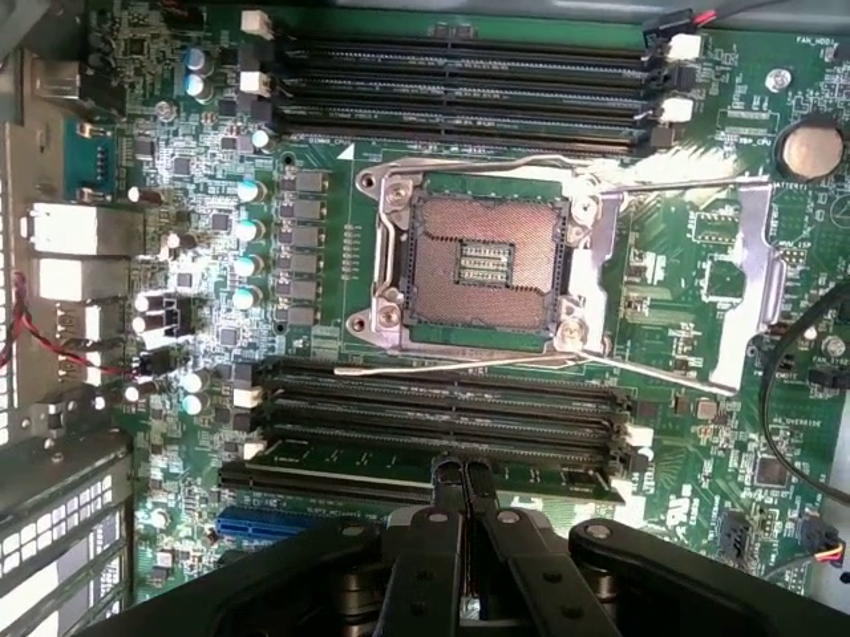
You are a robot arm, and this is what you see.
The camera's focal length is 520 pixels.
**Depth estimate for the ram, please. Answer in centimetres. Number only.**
18.8

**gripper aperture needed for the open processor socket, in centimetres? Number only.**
7.7

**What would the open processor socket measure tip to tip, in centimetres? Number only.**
13.1

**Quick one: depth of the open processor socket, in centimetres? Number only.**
20.2

